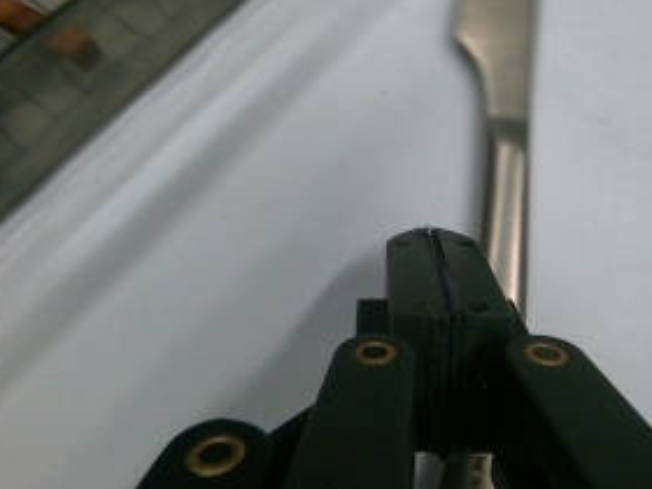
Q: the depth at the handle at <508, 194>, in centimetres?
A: 11.5 centimetres
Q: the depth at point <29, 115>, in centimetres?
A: 11.5 centimetres
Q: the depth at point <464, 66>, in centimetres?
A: 12.9 centimetres
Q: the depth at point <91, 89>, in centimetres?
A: 12.3 centimetres
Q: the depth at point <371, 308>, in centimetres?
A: 8.4 centimetres
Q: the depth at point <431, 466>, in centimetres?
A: 8.1 centimetres
